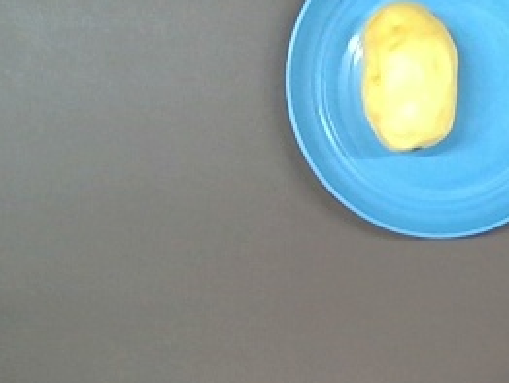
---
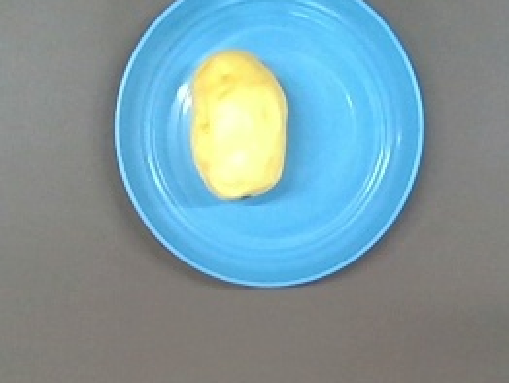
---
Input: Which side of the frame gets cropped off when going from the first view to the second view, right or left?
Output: Left
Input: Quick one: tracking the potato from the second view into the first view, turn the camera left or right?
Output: Right
